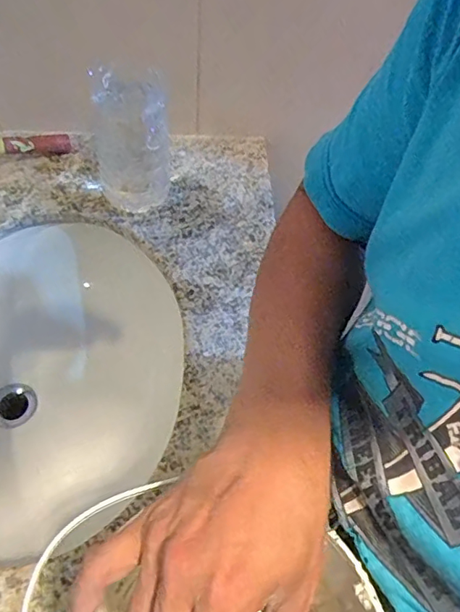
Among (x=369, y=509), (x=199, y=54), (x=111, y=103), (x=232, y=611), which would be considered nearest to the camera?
(x=232, y=611)

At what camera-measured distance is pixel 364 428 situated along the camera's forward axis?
1.039 feet

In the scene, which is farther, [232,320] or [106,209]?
[106,209]

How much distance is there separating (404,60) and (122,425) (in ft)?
1.71

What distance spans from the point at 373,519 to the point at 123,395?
1.470 ft

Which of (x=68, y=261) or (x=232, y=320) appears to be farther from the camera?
(x=68, y=261)

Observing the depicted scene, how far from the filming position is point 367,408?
0.31m

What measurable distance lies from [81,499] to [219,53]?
0.60 m

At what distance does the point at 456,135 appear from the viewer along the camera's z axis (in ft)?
0.82

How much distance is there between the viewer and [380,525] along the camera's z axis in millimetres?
294

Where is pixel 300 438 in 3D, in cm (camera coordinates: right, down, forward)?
(3.6, 6.8, 26.7)

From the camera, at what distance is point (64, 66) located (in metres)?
0.84

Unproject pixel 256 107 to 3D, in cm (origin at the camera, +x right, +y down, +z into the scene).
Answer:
(4.0, -30.6, 79.6)

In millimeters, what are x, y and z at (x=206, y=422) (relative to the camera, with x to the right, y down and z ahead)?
(-25, 124, 553)

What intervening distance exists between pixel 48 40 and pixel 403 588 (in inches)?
31.67

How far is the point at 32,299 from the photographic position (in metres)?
0.72

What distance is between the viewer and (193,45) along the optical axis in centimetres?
66.8

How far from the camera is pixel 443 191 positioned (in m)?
0.26

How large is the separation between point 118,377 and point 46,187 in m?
0.28

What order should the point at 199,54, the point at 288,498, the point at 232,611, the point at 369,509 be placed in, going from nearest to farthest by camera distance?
the point at 232,611, the point at 288,498, the point at 369,509, the point at 199,54

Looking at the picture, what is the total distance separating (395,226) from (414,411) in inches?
4.03

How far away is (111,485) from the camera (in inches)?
24.21

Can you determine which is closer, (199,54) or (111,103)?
(111,103)
